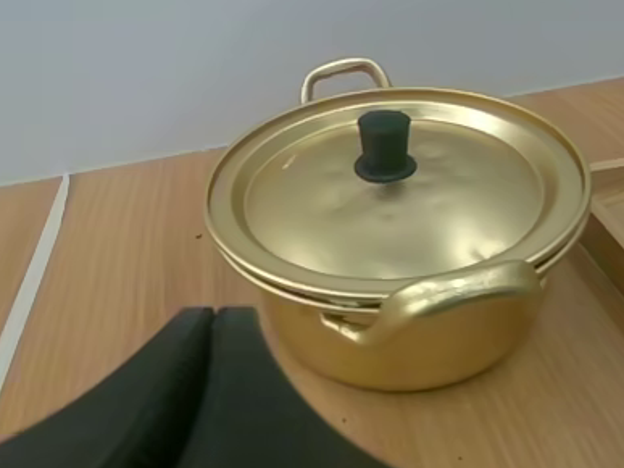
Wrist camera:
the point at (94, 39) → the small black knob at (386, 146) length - 271mm
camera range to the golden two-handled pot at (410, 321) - 201mm
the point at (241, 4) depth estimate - 434mm
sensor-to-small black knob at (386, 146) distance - 268mm
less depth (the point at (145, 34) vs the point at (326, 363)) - the point at (326, 363)
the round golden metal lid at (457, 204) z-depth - 260mm
